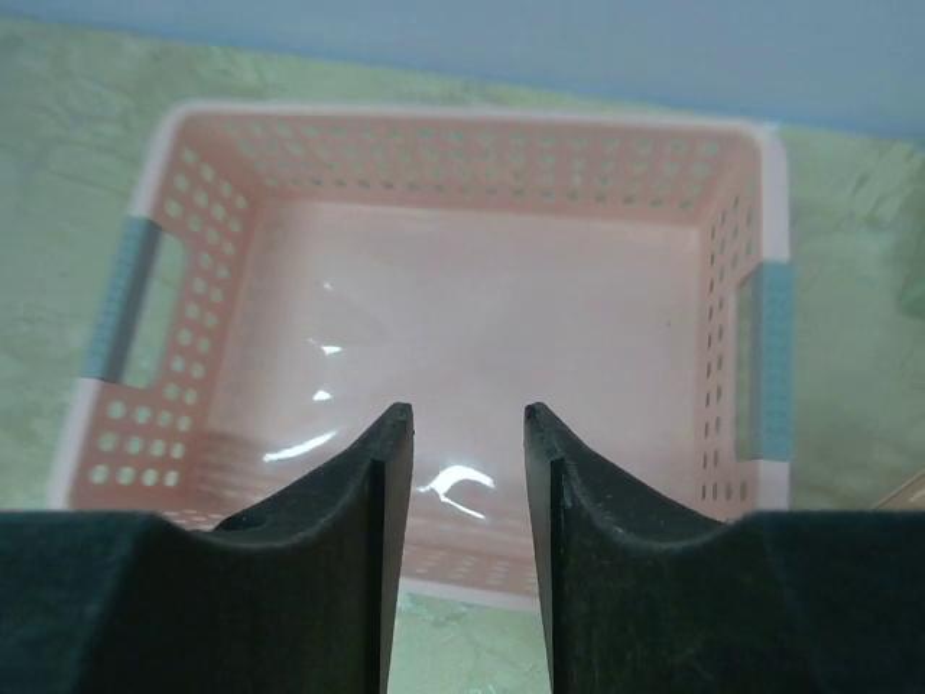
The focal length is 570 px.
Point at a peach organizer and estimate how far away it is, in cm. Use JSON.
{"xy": [467, 266], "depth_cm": 33.0}
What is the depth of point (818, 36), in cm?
28.5
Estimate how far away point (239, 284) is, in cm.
34.1
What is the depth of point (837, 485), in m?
0.278
